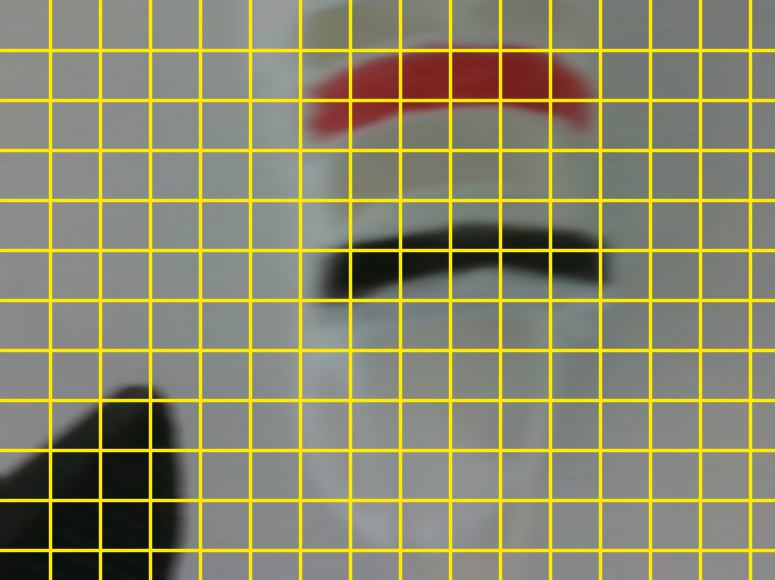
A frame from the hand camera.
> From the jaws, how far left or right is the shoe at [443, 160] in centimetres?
left: 0.6
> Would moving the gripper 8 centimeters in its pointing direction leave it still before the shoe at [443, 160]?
no
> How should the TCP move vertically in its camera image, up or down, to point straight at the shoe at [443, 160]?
up
